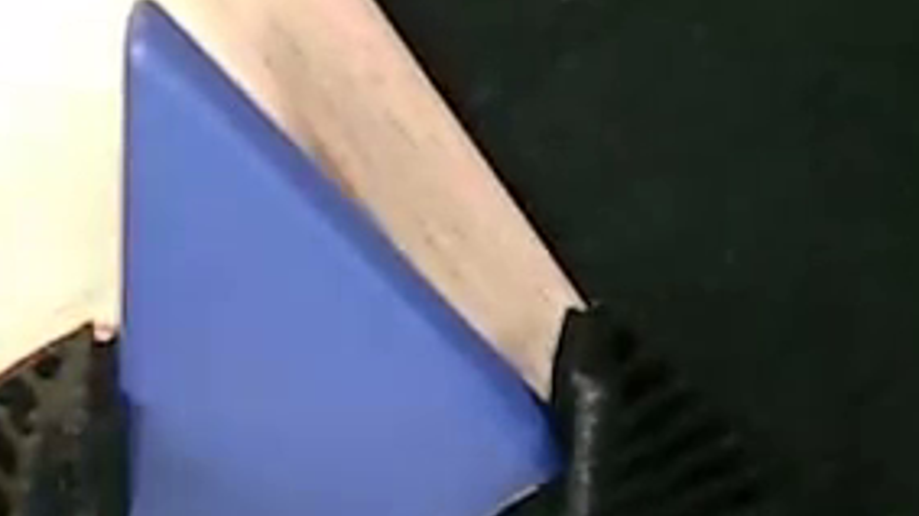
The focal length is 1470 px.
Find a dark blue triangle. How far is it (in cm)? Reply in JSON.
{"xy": [290, 391], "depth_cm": 12.9}
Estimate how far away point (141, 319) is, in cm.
12.9
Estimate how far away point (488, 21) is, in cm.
13.7
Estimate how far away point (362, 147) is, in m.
0.139
